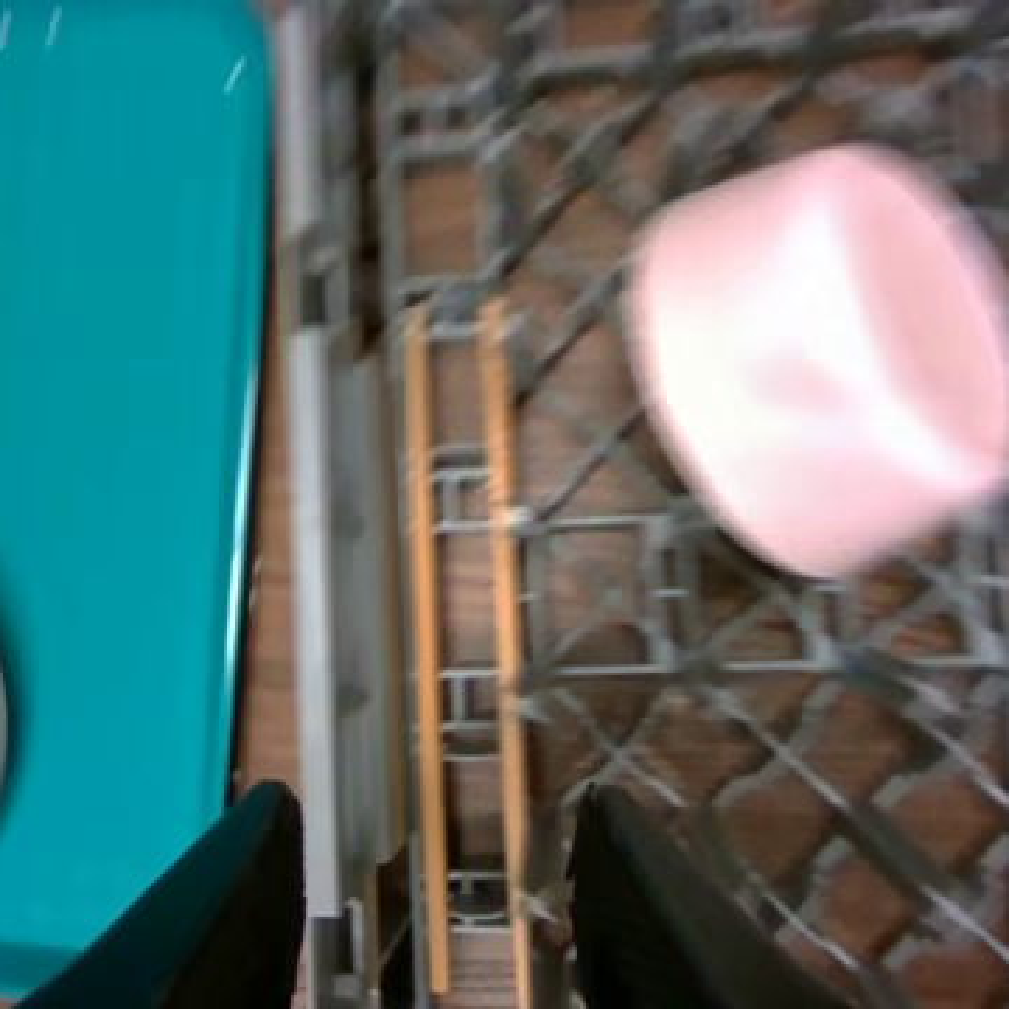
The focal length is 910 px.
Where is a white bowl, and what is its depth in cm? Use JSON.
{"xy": [831, 354], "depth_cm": 20.4}
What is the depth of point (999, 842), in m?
0.299
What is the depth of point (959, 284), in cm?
23.4
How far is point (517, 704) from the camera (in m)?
0.313
